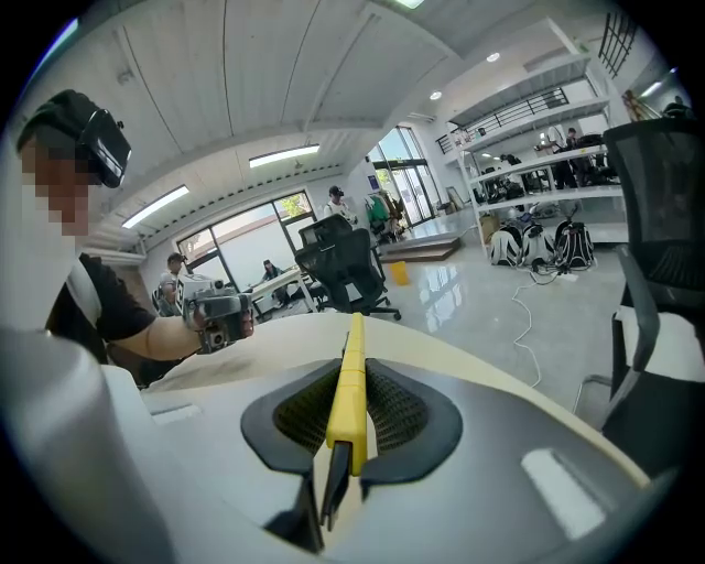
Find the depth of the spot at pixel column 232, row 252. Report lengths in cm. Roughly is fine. 353 cm
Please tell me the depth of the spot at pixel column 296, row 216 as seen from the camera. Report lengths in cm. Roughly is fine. 416 cm
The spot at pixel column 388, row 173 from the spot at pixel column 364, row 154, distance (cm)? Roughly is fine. 184 cm
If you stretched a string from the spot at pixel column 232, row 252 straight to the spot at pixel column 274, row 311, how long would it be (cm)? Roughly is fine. 181 cm
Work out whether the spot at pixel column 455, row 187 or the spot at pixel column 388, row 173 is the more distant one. The spot at pixel column 455, row 187
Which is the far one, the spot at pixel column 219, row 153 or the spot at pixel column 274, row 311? The spot at pixel column 274, row 311
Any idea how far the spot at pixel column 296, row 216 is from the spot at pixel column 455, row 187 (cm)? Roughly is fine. 653 cm
